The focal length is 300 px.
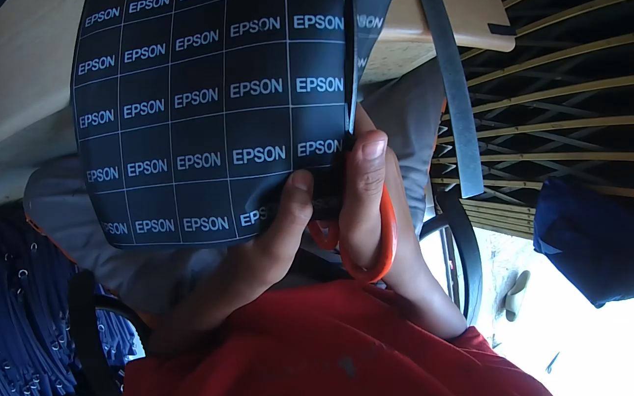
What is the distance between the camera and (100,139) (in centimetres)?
16.9

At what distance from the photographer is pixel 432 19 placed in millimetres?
209

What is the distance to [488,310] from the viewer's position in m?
1.20

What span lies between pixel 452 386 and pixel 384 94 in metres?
0.39

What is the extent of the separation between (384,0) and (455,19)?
0.09 m

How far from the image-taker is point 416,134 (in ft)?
1.36

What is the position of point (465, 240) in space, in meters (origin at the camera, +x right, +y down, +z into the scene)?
(0.230, 0.063, 0.424)

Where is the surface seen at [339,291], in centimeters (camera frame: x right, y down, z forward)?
(2.5, 10.7, 33.4)

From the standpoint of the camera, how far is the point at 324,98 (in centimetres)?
17.9

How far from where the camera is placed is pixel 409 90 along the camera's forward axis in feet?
1.36

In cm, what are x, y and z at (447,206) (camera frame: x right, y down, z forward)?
(20.6, 1.2, 44.6)

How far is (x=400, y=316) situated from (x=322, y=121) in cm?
23.0

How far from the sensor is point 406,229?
0.688ft

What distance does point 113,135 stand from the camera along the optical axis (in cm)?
17.1

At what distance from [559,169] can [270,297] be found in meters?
0.64

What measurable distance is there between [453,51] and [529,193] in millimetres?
581

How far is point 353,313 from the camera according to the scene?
0.31 meters

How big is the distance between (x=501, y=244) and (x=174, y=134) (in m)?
1.42
